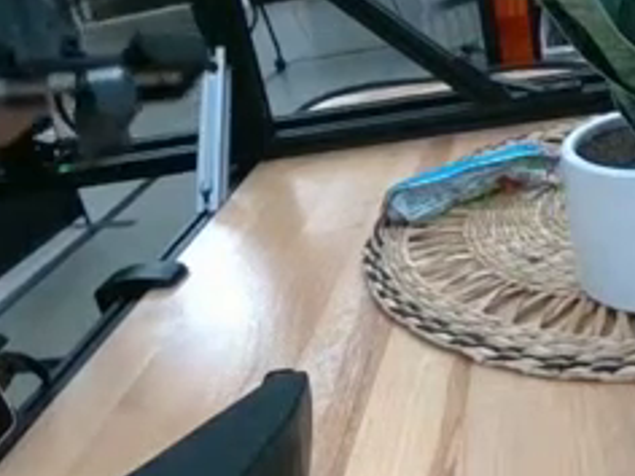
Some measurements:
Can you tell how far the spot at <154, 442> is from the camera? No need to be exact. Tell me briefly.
Maybe 17 in.
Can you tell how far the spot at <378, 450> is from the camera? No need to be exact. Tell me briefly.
Maybe 15 in.
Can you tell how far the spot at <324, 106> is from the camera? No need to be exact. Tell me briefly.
Maybe 34 in.
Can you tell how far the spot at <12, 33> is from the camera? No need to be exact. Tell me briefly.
Maybe 16 in.
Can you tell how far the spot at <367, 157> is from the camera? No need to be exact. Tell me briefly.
Maybe 30 in.
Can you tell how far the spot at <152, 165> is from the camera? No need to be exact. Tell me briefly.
Maybe 34 in.
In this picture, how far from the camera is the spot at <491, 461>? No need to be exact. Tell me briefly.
Somewhere near 14 in.
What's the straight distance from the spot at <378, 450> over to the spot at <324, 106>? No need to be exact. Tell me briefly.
21 in or so.
